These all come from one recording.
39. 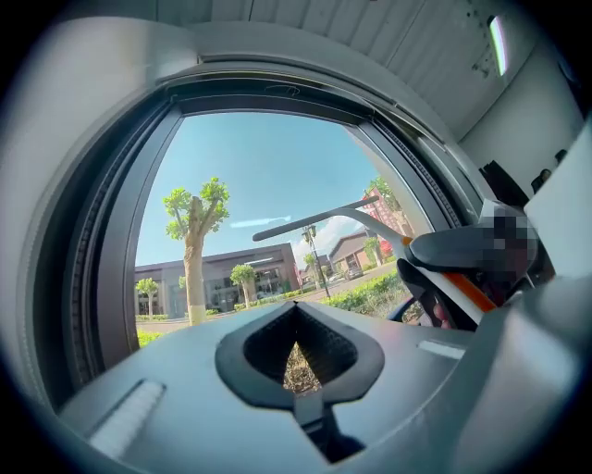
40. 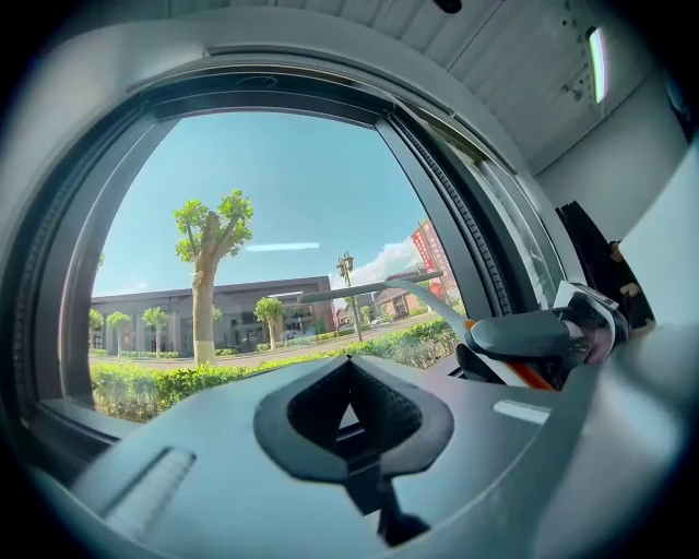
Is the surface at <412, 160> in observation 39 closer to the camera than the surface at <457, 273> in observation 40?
Nope
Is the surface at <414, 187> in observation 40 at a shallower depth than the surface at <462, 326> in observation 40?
Nope
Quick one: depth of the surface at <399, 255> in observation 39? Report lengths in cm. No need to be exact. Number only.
10
